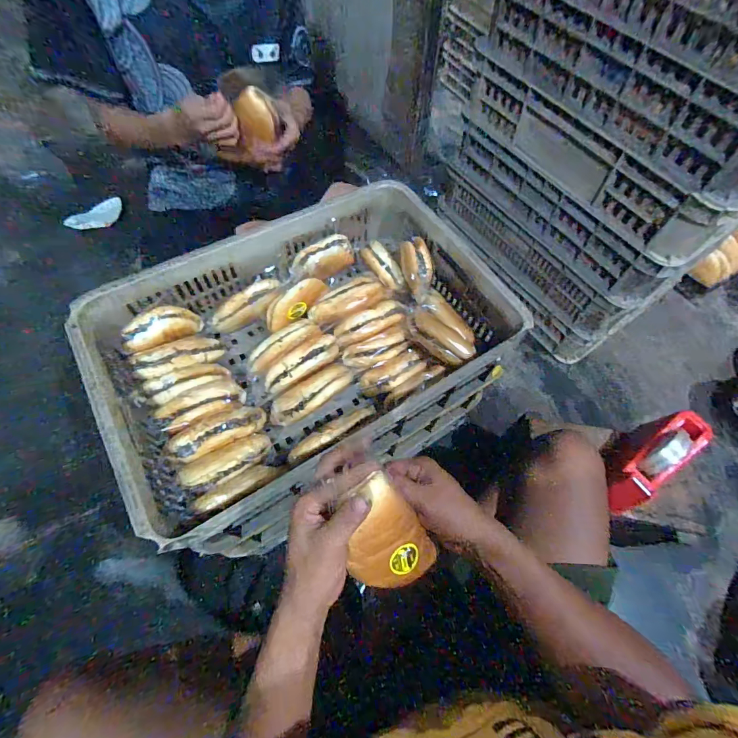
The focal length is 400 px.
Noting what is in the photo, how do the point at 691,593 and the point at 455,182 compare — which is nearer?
the point at 691,593

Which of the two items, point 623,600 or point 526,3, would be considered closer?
point 526,3

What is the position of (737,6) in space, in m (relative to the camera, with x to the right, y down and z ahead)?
(0.465, -0.459, 0.457)

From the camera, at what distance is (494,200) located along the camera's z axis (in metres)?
0.96

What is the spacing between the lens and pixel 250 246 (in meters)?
0.72

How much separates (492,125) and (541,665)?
3.150 feet

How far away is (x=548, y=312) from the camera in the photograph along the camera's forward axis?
0.99 m

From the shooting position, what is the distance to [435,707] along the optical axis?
37.5 cm

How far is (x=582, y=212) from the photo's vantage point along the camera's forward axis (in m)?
0.78

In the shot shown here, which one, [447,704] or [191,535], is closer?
[447,704]

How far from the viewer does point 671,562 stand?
0.81m

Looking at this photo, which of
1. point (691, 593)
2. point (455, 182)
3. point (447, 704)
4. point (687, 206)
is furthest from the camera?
point (455, 182)

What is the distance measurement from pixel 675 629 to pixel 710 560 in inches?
6.16

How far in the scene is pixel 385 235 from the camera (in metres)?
0.83

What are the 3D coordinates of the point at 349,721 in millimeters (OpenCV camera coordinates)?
(-16, 312, 368)

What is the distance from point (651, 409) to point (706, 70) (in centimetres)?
73.5

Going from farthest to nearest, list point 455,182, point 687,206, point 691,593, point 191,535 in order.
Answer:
point 455,182 > point 691,593 > point 687,206 > point 191,535

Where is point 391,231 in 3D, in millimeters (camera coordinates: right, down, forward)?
(48, -293, 818)

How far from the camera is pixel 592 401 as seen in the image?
3.339ft

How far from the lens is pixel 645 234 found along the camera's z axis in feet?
2.27

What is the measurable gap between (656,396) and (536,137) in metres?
0.71

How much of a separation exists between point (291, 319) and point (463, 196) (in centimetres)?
65.8

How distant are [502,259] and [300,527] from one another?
0.90m
